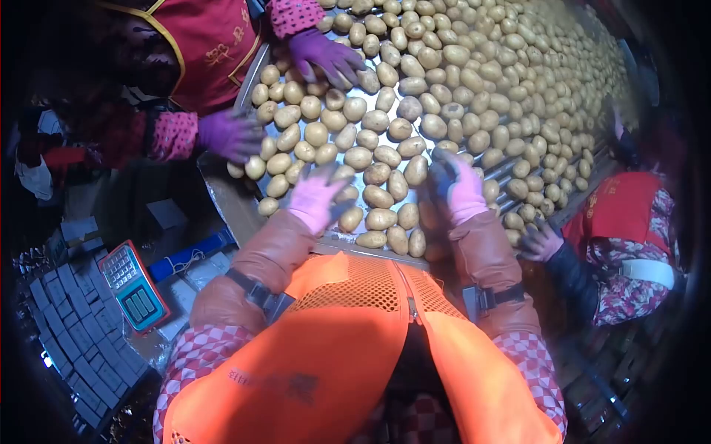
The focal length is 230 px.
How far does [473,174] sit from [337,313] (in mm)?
312

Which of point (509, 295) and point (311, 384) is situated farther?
point (509, 295)

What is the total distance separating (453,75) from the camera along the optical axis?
42.3 cm

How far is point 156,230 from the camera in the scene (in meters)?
1.079

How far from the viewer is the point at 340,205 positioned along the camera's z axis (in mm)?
490

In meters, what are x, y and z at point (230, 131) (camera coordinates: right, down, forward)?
(-0.269, -0.189, 0.445)

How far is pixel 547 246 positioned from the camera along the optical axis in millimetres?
403

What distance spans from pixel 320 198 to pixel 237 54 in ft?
1.249

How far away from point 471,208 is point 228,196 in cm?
71.4

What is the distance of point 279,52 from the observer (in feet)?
1.446

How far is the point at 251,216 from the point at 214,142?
386mm

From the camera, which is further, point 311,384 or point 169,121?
point 169,121

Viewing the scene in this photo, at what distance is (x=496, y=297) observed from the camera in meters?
0.286

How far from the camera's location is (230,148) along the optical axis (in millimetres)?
461

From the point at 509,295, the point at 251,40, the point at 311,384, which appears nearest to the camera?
the point at 311,384

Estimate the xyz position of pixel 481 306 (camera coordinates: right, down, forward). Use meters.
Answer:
(0.214, 0.147, 0.297)

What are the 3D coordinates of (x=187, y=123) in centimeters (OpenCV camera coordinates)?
(-33.8, -19.3, 36.4)

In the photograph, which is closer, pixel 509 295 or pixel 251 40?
pixel 509 295

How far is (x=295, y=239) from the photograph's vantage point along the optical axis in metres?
0.404

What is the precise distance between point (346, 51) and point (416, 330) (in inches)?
19.52

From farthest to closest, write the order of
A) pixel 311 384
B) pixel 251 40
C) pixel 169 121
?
1. pixel 251 40
2. pixel 169 121
3. pixel 311 384

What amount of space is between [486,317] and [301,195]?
41.3 centimetres

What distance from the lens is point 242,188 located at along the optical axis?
0.761 metres
